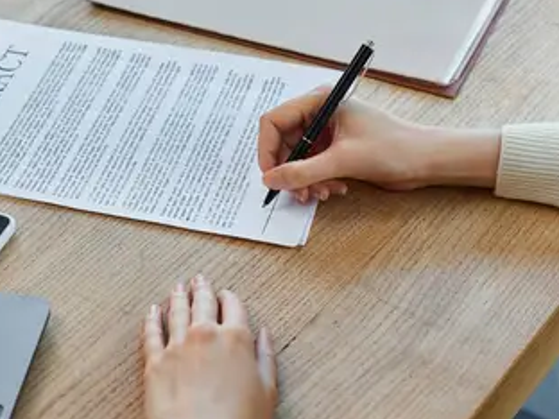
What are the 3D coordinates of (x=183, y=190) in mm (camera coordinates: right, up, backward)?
(-74, 15, -953)

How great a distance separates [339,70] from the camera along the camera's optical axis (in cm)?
108

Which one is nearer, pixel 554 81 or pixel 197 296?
pixel 197 296

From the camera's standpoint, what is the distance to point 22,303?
0.85m

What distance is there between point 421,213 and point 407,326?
0.41 ft

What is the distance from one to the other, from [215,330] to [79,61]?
35 cm

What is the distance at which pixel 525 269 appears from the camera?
903 mm

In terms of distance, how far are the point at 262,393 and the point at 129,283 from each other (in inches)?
5.8

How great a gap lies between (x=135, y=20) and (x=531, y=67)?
1.17 feet

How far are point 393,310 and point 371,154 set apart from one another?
0.47 ft

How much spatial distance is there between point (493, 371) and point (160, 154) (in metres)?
0.32

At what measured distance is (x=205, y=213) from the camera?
0.93 meters

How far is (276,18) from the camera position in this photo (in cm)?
113

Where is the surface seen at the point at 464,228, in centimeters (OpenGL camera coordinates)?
(14, -1, -94)

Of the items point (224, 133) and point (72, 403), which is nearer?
point (72, 403)

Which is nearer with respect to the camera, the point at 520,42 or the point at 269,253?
the point at 269,253

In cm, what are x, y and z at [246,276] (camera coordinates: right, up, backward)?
(-2, -5, -89)

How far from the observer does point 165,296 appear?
87 centimetres

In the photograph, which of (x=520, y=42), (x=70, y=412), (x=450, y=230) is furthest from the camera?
(x=520, y=42)

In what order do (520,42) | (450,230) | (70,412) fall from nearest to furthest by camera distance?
1. (70,412)
2. (450,230)
3. (520,42)

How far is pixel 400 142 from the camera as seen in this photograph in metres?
0.96

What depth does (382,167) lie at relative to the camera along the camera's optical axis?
37.5 inches

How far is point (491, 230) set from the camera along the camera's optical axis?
3.08 feet
